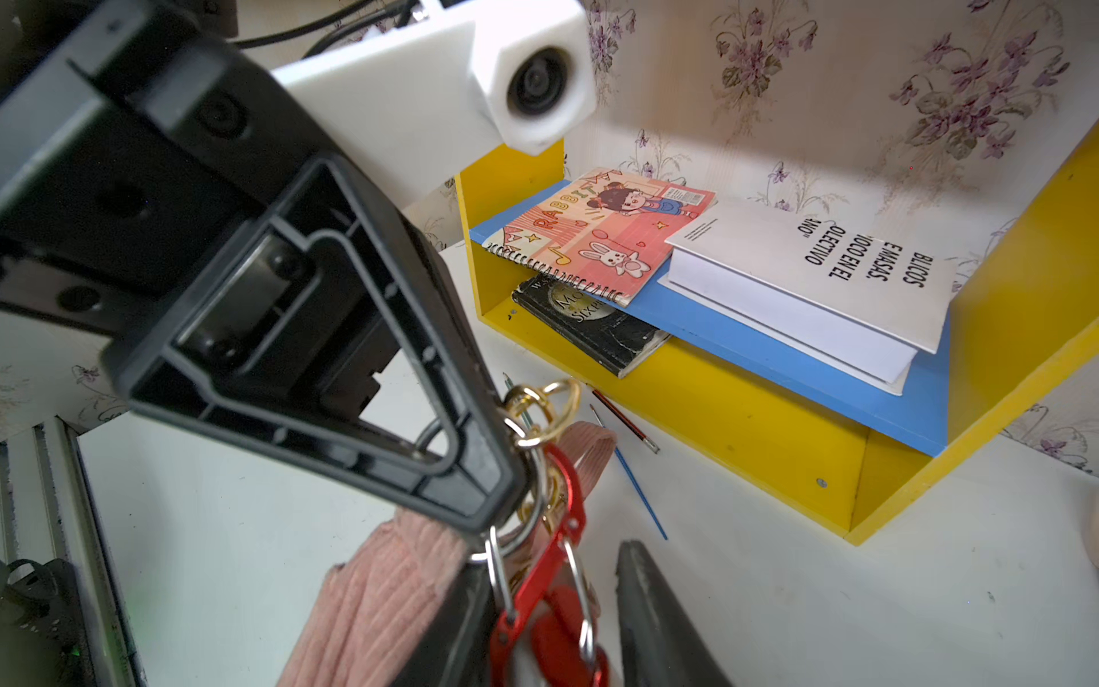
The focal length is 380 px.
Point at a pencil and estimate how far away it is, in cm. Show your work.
Location: (597, 392)
Edges: (592, 389), (658, 451)
Apparent span = sqrt((658 - 592)^2 + (451 - 389)^2) = 91 px
Physical span ≈ 10.4 cm
Depth = focal length * physical span / apparent span = 380 * 10.4 / 91 = 43.4 cm
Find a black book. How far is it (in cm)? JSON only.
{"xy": [608, 332], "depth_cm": 52.1}
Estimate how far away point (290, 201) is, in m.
0.082
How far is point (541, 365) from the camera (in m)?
0.520
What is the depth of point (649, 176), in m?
0.629
